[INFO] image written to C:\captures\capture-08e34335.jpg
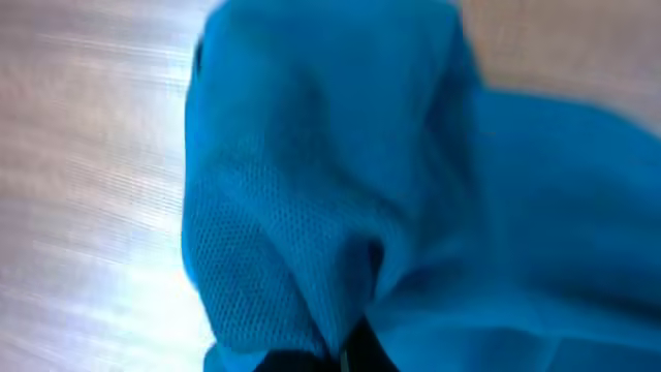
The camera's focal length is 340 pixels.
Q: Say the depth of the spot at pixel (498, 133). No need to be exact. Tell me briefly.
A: Looks like 20 cm.
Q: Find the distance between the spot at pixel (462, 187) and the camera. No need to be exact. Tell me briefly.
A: The spot at pixel (462, 187) sits about 20 cm away.
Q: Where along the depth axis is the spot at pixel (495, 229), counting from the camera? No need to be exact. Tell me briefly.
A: Somewhere near 20 cm.
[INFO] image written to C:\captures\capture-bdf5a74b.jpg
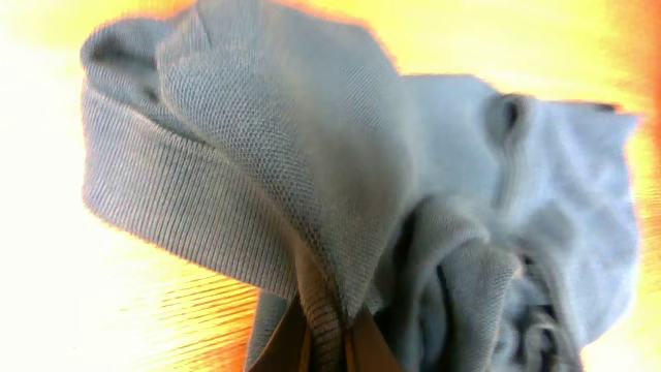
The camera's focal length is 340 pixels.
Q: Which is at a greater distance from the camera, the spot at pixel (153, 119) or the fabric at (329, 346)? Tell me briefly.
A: I'd go with the spot at pixel (153, 119).
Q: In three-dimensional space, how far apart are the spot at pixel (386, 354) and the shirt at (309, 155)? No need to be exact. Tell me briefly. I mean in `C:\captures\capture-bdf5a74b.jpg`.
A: Looks like 9 cm.
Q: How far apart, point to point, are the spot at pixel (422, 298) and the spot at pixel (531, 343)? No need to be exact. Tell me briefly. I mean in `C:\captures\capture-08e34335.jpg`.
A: It comes to 8 cm.
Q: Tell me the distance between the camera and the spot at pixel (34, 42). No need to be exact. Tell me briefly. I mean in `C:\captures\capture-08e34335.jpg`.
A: Close to 24 cm.
